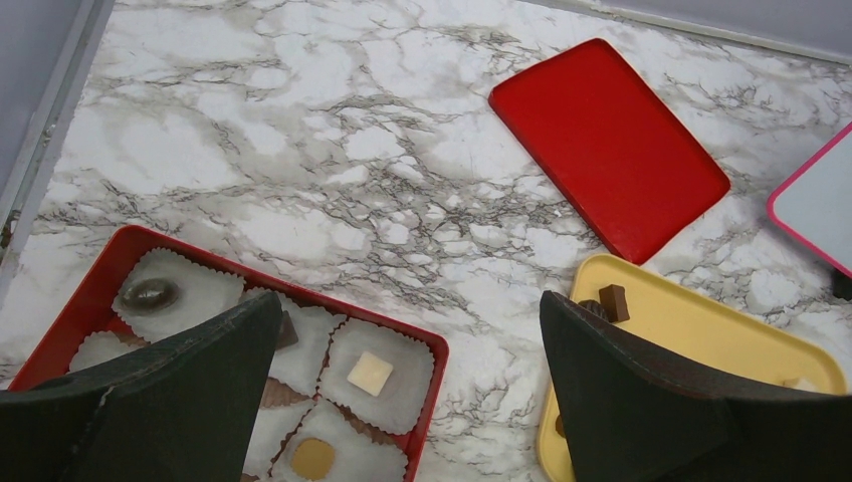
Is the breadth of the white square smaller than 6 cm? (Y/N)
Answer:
Y
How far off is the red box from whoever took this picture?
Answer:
About 32.3 cm
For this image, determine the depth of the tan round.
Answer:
About 30.7 cm
